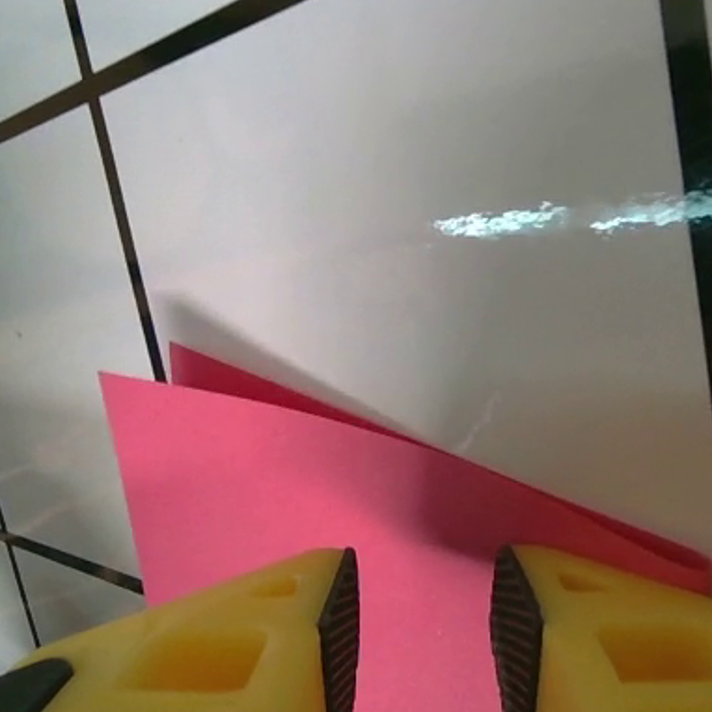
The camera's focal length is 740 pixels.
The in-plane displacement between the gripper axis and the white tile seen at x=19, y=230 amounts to 3 inches left and 1 inch up.
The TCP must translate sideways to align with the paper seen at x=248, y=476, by 1 inch left.
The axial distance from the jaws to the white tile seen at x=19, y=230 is 3 inches.
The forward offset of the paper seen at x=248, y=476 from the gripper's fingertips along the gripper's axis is 1 inch.
